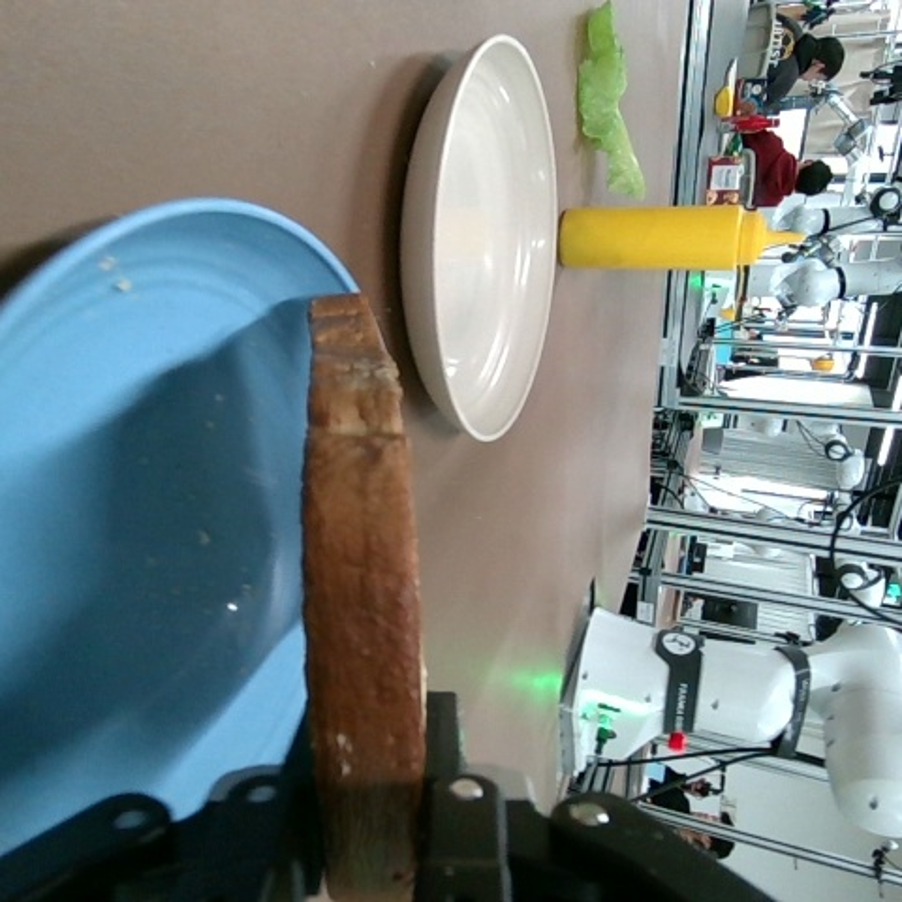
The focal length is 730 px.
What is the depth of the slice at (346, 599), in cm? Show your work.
True size ≈ 1.8 cm
Endpoints: (304, 601), (417, 597)
Apparent size = √((417 − 304)² + (601 − 597)²) = 113 px
Distance = focal length × true size / apparent size = 730 × 1.8 / 113 = 11.6 cm
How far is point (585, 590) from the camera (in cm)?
92.3
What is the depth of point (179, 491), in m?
0.20
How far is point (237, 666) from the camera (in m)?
0.23
